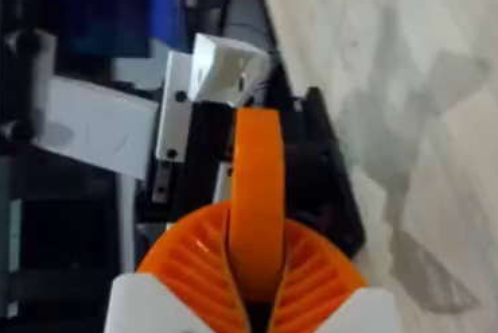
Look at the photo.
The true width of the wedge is 20 mm.
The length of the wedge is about 74 mm.
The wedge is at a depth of 177 mm.
